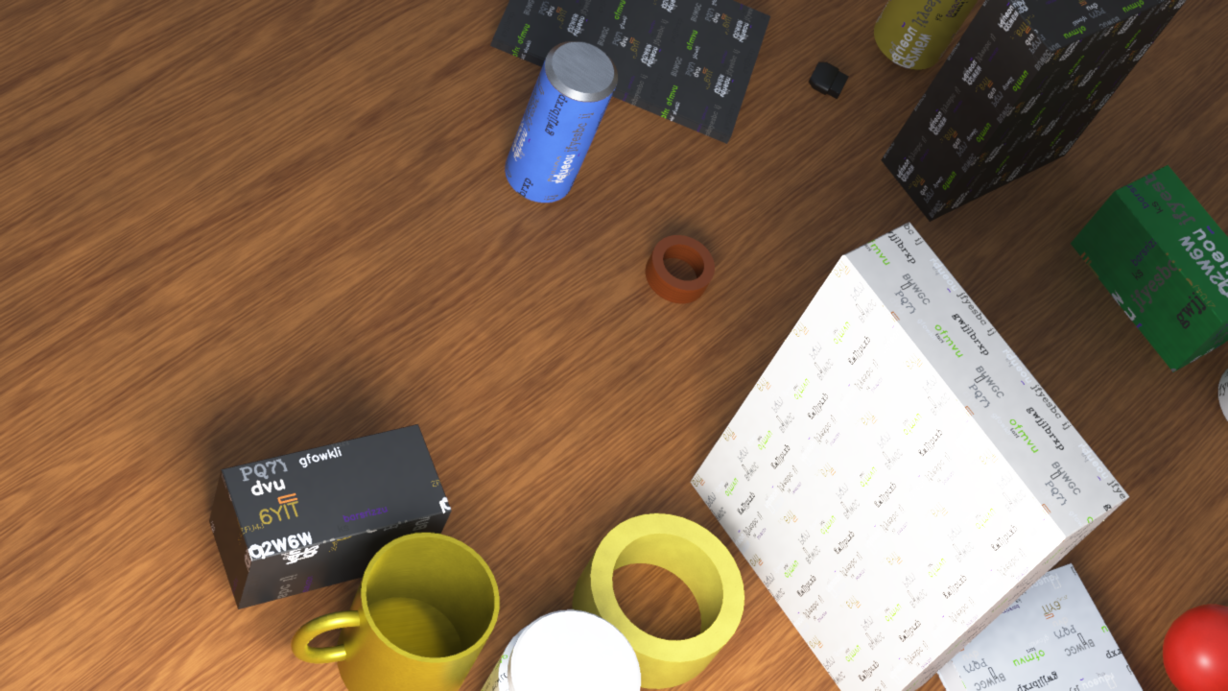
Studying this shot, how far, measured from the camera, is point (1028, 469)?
3.647ft

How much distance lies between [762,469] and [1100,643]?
0.937 ft

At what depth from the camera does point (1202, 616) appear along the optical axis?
1.39 metres

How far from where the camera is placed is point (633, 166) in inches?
60.19

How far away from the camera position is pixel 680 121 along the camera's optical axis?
1.56 meters

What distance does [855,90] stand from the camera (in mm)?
1632

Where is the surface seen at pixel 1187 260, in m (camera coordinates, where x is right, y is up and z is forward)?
(0.442, 0.065, 1.530)

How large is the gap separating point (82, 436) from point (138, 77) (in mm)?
298

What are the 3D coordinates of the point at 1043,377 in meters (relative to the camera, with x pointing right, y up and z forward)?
(0.331, -0.025, 1.533)

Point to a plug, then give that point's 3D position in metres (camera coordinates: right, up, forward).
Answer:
(828,80), at (0.174, 0.216, 1.616)

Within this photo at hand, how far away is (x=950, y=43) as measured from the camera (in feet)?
5.54

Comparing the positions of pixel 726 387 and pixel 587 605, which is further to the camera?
pixel 726 387

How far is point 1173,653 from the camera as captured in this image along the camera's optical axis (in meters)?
1.39

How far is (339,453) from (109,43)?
40.5 centimetres

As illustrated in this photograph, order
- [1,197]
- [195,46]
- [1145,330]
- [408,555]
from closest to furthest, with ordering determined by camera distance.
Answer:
[408,555], [1,197], [195,46], [1145,330]

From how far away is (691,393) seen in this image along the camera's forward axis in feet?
4.72

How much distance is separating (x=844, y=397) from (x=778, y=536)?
0.526 feet
